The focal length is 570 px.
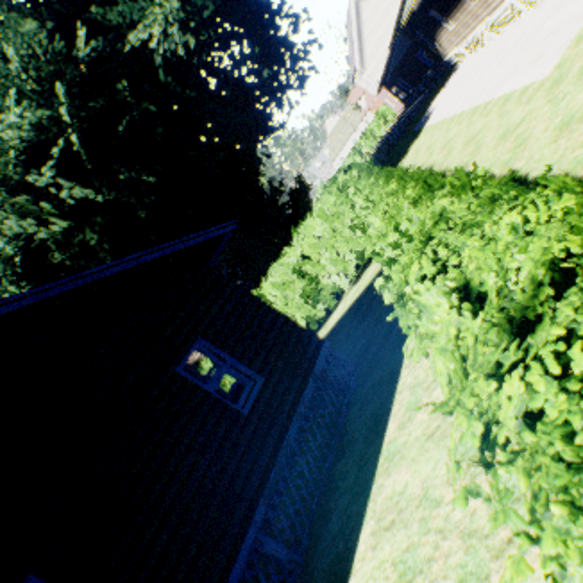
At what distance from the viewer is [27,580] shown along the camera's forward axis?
26.4 ft

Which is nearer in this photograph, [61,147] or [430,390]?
[430,390]

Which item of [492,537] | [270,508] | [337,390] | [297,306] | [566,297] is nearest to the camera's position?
[566,297]

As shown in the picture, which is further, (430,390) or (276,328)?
(276,328)

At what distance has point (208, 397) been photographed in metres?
11.2

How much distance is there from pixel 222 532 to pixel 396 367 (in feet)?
14.0

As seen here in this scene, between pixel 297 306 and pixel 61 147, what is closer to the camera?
pixel 297 306

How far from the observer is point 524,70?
1654cm

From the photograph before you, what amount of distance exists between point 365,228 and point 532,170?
3603 mm

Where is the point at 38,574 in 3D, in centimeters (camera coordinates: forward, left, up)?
(815, 320, -363)

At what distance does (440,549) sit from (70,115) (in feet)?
90.1

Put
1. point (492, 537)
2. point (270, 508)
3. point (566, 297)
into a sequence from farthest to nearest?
point (270, 508) > point (492, 537) > point (566, 297)

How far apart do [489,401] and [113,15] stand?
3334 cm

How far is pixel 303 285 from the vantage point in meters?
21.8

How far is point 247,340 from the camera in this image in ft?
41.4

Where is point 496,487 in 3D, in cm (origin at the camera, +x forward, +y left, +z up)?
(249, -91, -85)

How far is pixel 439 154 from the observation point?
72.2 ft

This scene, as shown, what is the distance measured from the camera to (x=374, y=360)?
13113mm

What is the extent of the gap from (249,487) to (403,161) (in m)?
25.4

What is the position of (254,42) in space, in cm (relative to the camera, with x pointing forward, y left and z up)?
(3291, 202, 1467)

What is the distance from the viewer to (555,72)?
13.2 m

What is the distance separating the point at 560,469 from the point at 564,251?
1.57 m

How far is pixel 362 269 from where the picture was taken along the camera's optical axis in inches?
888
